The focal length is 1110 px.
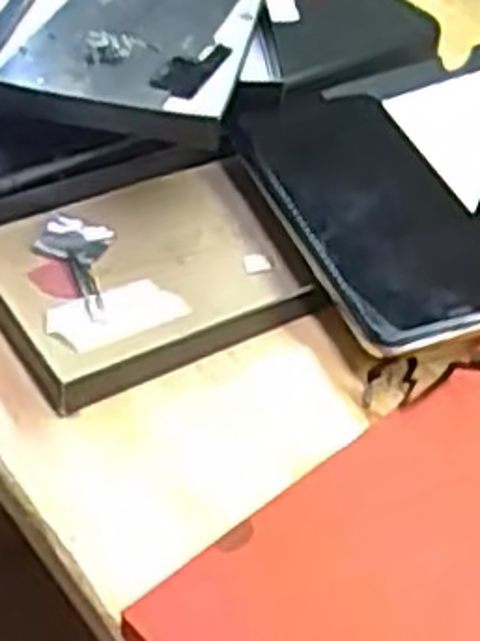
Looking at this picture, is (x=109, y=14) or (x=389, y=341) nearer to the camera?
(x=389, y=341)

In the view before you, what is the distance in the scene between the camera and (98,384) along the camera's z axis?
0.370m

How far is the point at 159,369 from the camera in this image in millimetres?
381

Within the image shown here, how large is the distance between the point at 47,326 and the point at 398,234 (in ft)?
0.424

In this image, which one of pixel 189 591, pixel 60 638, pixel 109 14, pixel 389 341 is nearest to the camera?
pixel 189 591

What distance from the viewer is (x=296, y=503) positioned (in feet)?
1.108

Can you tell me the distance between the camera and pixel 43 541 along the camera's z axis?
13.32 inches

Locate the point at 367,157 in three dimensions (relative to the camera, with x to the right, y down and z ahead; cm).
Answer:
(5.1, -6.5, 43.7)

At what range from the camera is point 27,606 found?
720 mm

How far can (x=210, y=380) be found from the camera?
39.4 centimetres

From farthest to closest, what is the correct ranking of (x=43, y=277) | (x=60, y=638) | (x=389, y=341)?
1. (x=60, y=638)
2. (x=43, y=277)
3. (x=389, y=341)

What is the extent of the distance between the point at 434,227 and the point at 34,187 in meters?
0.152

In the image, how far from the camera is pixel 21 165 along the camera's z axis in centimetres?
42.7

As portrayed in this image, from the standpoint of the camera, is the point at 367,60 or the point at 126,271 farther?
the point at 367,60

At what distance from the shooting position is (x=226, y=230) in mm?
426

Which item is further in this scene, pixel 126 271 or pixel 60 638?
pixel 60 638

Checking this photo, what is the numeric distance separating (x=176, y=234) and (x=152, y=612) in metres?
0.160

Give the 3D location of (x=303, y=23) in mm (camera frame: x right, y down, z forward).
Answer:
(30, -140, 517)

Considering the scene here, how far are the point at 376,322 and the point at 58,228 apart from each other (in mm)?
131

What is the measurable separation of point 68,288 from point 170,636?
0.487 ft

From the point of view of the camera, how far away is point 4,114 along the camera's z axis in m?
0.414

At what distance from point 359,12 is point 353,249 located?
179 mm

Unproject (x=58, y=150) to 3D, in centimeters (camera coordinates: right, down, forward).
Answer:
(-6.8, -6.4, 42.5)
